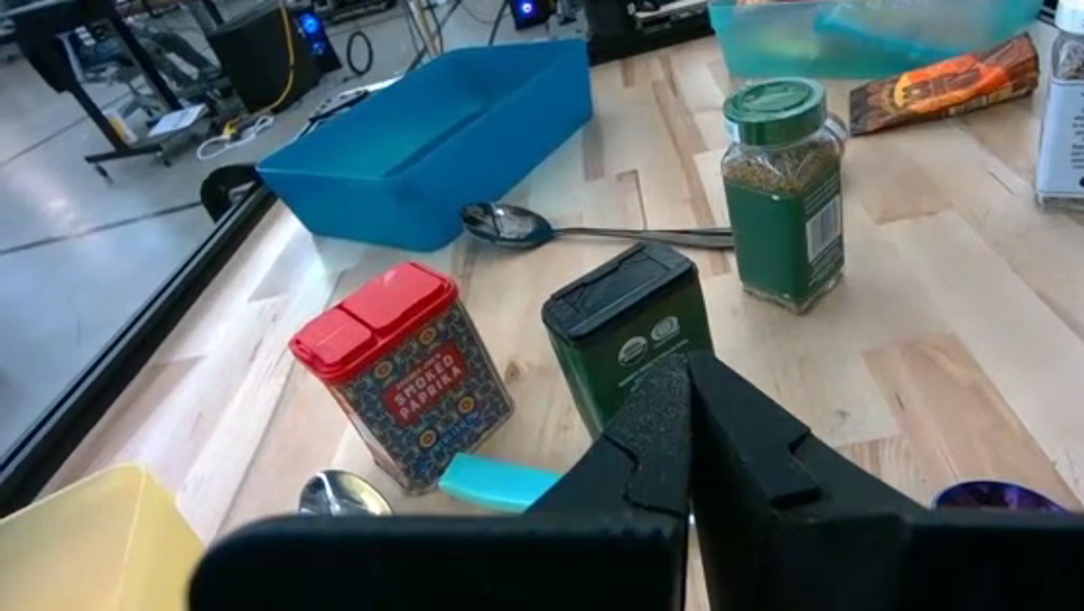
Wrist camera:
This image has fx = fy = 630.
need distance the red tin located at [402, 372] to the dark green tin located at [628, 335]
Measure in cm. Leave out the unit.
9.9
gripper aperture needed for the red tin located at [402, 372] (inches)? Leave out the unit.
2.4
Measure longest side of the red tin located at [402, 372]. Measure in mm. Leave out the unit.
91
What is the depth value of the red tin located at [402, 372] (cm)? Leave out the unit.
25.8
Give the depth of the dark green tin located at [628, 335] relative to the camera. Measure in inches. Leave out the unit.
9.1
